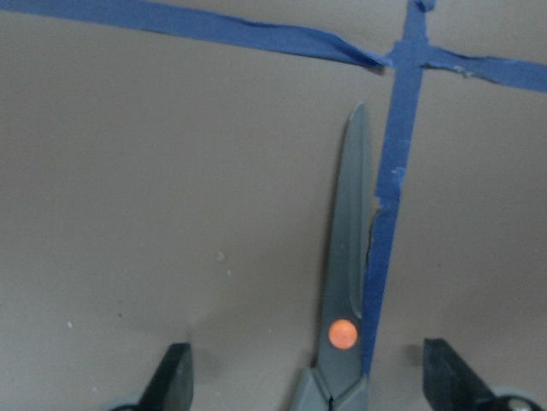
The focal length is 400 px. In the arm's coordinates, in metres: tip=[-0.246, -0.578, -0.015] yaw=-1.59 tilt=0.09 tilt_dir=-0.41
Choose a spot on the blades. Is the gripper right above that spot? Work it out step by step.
Blades: at (346, 274)
Spot straight below the gripper: (304, 350)
Error right in the image ≈ 0.013 m
Error up in the image ≈ 0.033 m
Image right, in the arm's axes = (cos(yaw), sin(yaw)) = (cos(-1.59), sin(-1.59)) = (-0.019, -1.000)
Image up, in the arm's axes = (-sin(yaw), cos(yaw)) = (1.000, -0.019)
Move = error right * image right + error up * image up = 0.013 * (-0.019, -1.000) + 0.033 * (1.000, -0.019) = (0.033, -0.014) m
Target = tip + move = (-0.246, -0.578) + (0.033, -0.014) = (-0.213, -0.592) m
Length of the move = sqrt(0.033^2 + (-0.014)^2) = 0.036 m
Lined up (within 0.02 m)? 0.036 >= 0.02, so no
